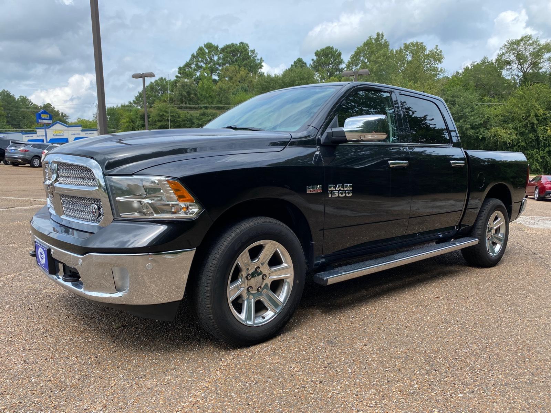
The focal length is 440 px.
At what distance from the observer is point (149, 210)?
95.4 inches

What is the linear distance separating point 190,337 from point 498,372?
6.40 feet

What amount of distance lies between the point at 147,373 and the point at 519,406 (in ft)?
6.59

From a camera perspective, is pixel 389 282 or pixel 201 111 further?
pixel 201 111

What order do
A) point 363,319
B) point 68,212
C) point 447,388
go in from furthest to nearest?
point 363,319
point 68,212
point 447,388

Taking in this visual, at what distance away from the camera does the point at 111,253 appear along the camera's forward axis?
2.37 m

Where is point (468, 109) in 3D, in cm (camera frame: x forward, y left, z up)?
(4388, -1935, 970)

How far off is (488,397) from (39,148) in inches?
1156

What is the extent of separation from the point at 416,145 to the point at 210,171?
89.7 inches

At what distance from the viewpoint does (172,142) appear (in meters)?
2.63

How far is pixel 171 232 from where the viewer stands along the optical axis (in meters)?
2.40

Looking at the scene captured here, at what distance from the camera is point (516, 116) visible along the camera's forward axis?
4084 centimetres

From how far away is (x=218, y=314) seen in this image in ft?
8.55

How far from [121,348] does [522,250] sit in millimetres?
5668

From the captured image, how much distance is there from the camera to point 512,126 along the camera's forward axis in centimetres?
4094

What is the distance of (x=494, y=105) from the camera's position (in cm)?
4659

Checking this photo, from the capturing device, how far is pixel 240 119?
12.8 ft

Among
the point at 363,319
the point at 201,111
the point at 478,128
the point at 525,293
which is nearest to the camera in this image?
the point at 363,319

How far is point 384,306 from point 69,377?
2.42 meters

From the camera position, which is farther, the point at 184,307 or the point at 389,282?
the point at 389,282

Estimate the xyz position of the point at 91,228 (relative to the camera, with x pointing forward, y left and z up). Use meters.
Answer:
(2.57, 1.08, -0.13)

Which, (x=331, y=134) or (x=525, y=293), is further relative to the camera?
(x=525, y=293)

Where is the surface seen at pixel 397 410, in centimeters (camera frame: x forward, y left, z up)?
(219, -61, -102)
